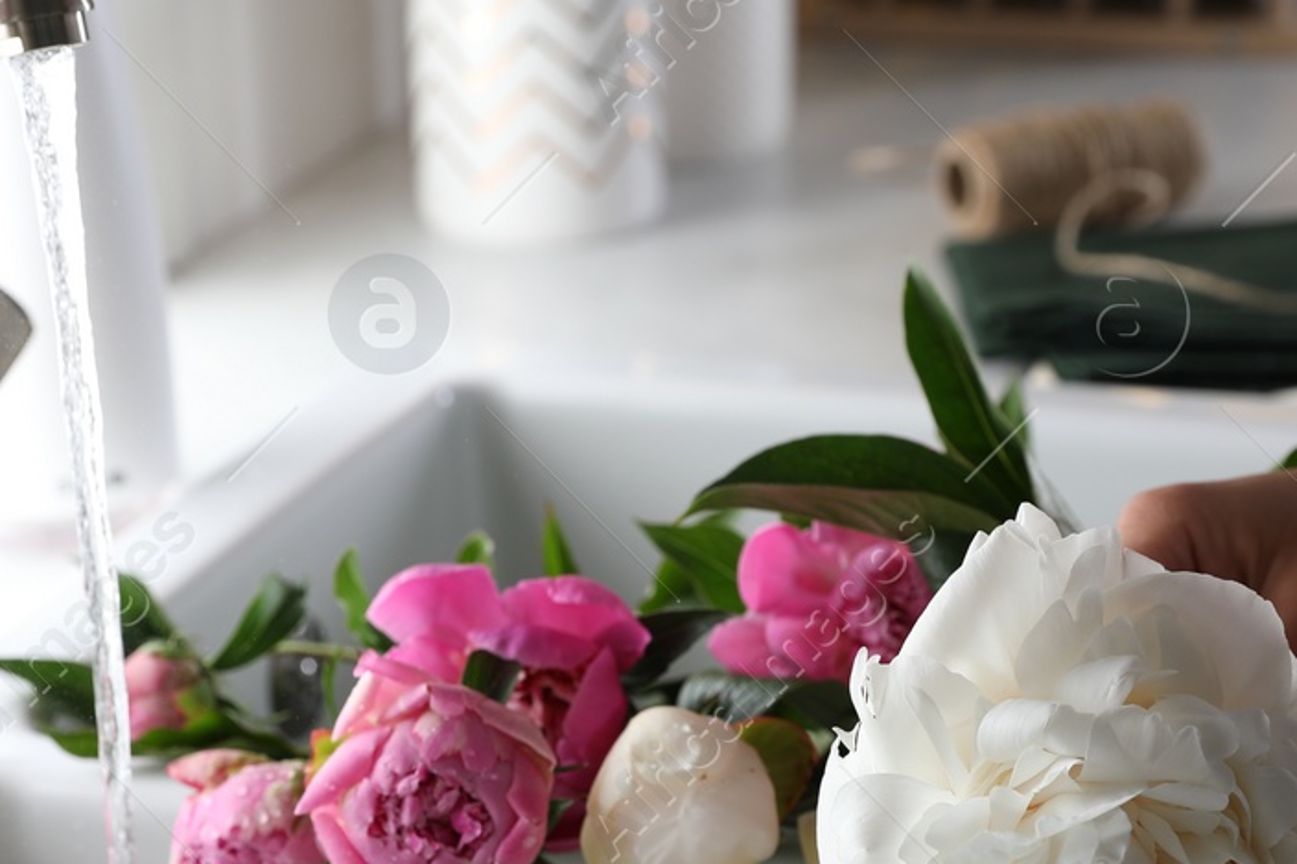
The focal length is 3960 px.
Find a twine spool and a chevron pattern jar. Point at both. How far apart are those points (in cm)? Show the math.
Twine spool: pixel (1067, 164), depth ≈ 168.2 cm
Chevron pattern jar: pixel (533, 50), depth ≈ 170.9 cm
Offset across the image ≈ 23.4 cm
Depth offset = 170.9 - 168.2 = 2.7 cm
Distance = sqrt(offset across the image^2 + depth offset^2) = sqrt(23.4^2 + 2.7^2) = 23.6 cm
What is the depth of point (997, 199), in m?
1.67
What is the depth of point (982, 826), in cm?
95.5
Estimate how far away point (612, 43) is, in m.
1.72
